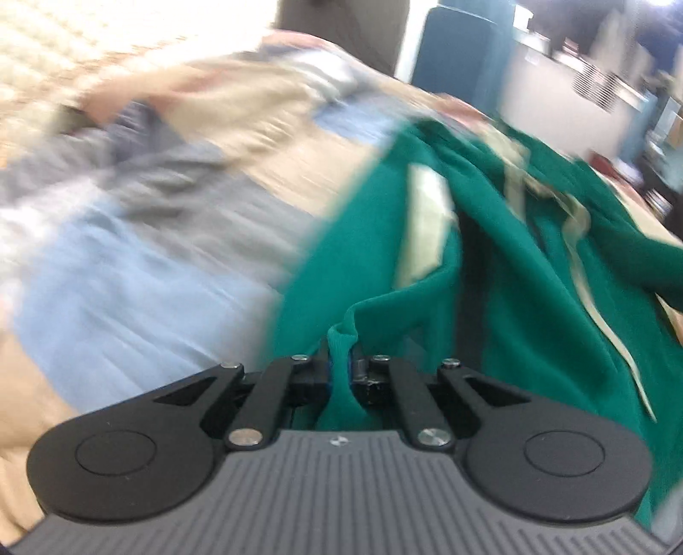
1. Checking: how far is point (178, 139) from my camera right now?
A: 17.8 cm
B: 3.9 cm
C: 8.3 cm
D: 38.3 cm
D
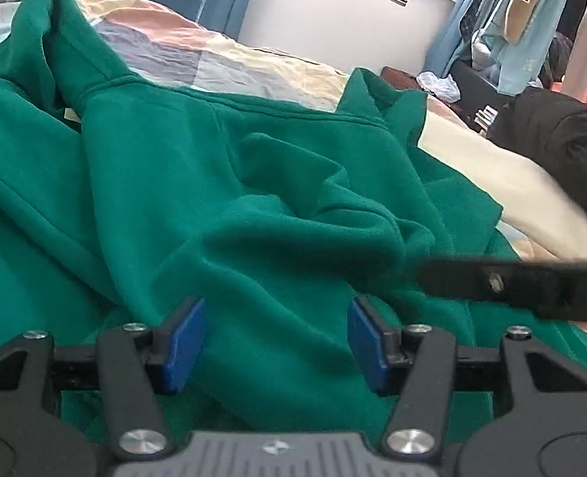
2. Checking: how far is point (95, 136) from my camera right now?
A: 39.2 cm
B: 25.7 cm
B
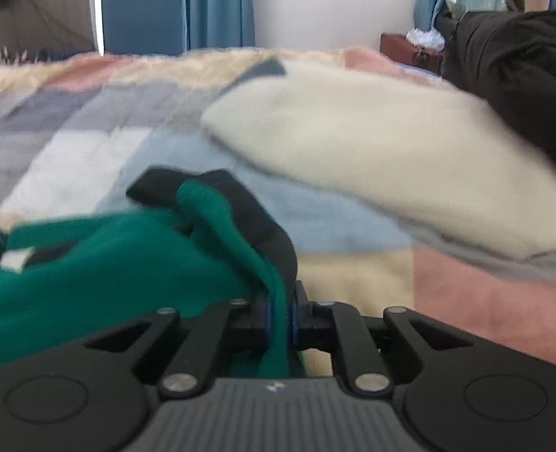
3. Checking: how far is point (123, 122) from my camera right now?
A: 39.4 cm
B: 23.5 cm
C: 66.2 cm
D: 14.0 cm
A
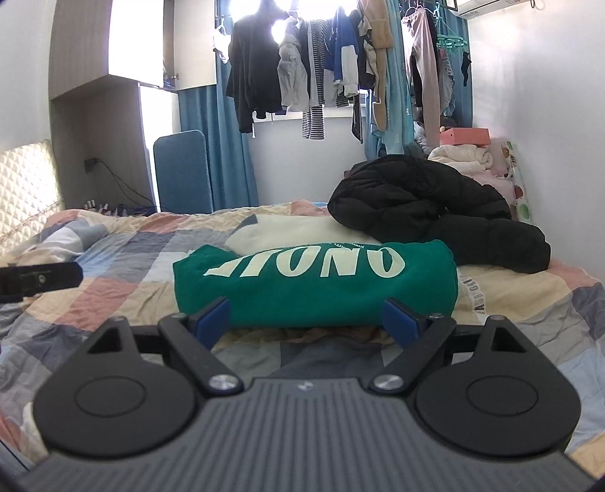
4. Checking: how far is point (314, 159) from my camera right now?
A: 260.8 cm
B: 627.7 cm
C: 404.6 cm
A
